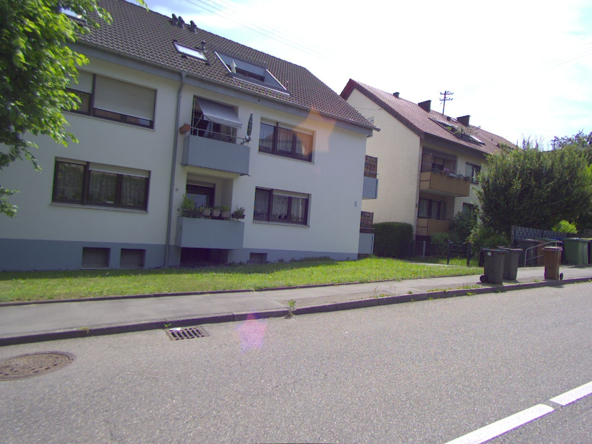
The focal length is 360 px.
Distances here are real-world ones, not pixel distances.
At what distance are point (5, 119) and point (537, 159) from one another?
66.6 ft

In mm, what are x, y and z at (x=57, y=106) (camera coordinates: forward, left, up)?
(7465, 4862, 2273)

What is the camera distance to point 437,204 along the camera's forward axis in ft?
80.2

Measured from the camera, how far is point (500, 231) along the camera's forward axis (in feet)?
62.9

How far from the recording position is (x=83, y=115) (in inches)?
437

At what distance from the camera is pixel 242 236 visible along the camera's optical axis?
1412 centimetres

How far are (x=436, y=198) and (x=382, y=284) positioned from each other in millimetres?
18416

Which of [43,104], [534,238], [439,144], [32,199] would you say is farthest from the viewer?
[439,144]

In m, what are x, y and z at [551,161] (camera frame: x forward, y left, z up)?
(17.47, -12.26, 2.78)

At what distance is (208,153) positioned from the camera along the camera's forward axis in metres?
12.5

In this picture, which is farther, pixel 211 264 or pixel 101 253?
pixel 101 253

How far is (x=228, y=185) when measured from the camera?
45.8 ft

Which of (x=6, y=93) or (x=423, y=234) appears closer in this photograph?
(x=6, y=93)

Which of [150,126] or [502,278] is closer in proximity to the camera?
[502,278]

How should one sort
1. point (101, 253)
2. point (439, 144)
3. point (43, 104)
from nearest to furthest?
1. point (43, 104)
2. point (101, 253)
3. point (439, 144)

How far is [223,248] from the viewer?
13.9 metres

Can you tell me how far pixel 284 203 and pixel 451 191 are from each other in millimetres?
13439

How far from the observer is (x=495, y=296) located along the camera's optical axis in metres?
7.68

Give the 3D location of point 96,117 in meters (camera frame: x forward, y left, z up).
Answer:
(11.28, 6.16, 3.08)

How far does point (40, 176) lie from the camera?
10.6 metres

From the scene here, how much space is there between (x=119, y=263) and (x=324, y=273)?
19.5 feet

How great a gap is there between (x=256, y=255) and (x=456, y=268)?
24.5 ft

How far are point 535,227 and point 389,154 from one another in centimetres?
960
